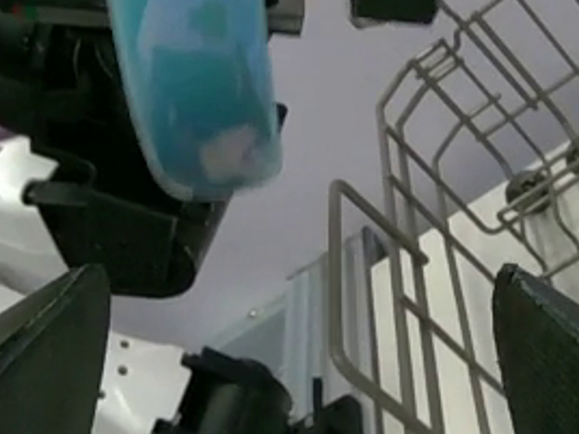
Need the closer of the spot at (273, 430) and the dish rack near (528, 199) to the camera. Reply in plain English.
The spot at (273, 430) is in front.
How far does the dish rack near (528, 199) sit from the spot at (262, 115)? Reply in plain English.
I get 0.540 metres.
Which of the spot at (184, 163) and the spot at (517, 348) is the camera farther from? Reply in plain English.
That's the spot at (517, 348).
